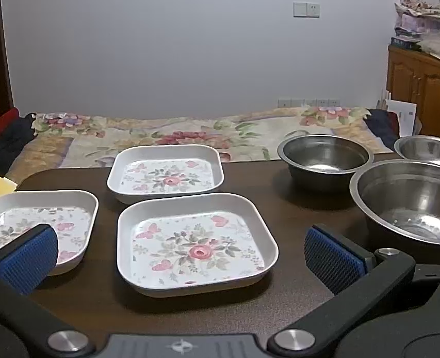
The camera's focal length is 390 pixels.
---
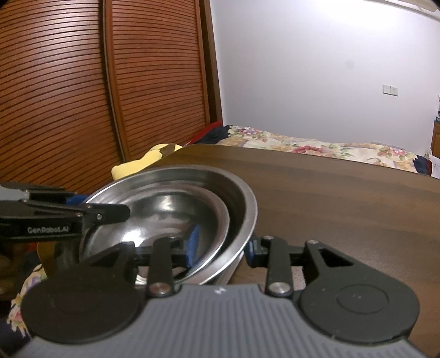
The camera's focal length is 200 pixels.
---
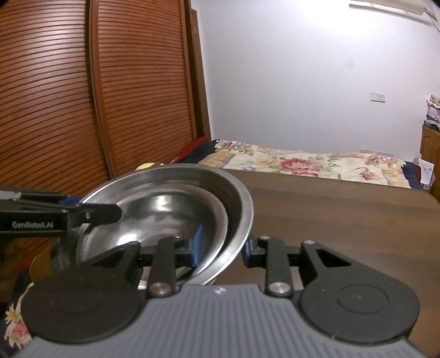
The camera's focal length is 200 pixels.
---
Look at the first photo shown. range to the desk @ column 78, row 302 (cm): 32
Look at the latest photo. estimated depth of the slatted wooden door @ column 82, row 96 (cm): 68
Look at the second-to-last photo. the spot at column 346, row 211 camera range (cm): 23
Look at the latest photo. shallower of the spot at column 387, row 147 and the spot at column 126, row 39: spot at column 126, row 39
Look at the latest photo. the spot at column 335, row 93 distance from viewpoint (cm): 164
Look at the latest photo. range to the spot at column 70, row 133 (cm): 67
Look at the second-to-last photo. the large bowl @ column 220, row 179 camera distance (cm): 18
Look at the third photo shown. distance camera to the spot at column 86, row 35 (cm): 59
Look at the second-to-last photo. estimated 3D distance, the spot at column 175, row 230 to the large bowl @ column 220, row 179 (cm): 6
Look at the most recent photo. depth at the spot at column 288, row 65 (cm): 175
